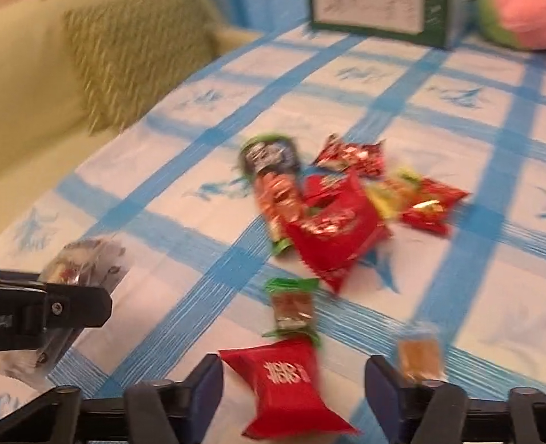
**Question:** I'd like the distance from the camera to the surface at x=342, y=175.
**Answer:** Approx. 12.4 in.

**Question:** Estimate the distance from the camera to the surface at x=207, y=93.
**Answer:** Approx. 17.9 in.

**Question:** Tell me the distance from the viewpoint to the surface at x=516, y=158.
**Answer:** Approx. 12.1 in.

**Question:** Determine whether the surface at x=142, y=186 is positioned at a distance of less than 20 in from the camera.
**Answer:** Yes.

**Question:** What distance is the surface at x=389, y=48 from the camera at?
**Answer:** Approx. 19.6 in.

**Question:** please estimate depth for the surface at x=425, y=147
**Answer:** Approx. 13.1 in.

